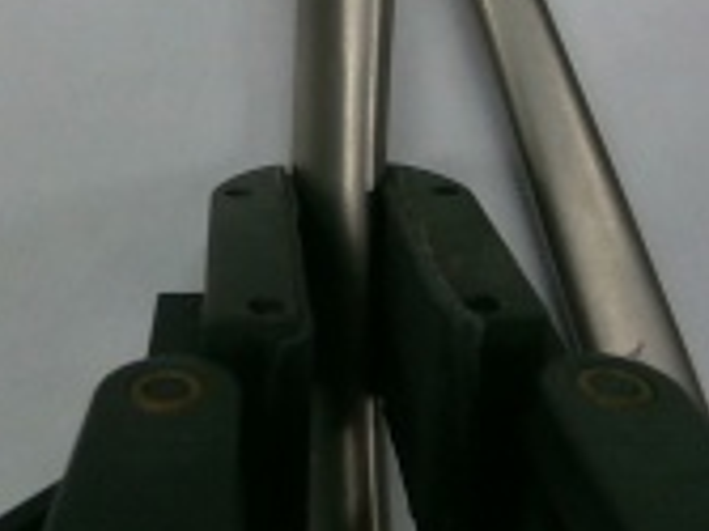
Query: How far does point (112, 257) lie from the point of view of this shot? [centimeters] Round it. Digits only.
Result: 11
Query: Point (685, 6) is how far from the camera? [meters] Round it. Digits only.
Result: 0.11
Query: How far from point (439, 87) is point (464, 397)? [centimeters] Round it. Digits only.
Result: 5
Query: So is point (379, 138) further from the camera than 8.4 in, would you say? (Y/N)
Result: N
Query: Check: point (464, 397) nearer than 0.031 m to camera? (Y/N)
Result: N
